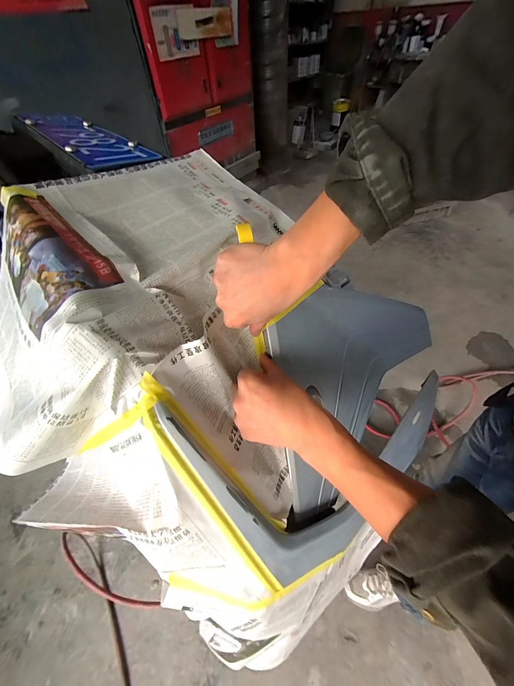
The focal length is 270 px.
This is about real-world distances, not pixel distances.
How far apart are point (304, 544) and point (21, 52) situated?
2371mm

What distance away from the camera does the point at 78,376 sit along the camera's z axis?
10.00 inches

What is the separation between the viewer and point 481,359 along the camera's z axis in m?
1.449

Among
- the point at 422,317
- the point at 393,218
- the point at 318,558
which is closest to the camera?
the point at 393,218

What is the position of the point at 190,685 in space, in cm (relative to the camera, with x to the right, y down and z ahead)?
(-20.8, 107.2, 84.4)

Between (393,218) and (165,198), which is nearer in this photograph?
(393,218)

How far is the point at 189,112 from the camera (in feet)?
6.850

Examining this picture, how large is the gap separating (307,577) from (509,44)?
23.17 inches

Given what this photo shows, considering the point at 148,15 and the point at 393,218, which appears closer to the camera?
the point at 393,218

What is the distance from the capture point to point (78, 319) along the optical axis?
27.2 centimetres

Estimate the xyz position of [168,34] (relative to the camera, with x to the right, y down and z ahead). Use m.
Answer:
(-0.546, -1.908, 1.669)

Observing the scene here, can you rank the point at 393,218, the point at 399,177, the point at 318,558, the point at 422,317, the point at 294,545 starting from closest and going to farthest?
1. the point at 399,177
2. the point at 393,218
3. the point at 294,545
4. the point at 318,558
5. the point at 422,317

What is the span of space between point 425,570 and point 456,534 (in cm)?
3.5

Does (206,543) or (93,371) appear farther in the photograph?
(206,543)

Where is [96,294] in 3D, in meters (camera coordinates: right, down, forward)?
(-0.175, -0.052, 0.292)

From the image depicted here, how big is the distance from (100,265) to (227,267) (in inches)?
6.29

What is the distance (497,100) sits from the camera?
7.02 inches

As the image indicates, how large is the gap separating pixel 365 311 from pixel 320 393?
186 millimetres

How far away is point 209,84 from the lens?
2.035m

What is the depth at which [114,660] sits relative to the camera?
2.894 ft

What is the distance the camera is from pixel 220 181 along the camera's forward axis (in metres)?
0.486

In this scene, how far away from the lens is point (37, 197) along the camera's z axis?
0.368 metres

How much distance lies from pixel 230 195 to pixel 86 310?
31.0cm
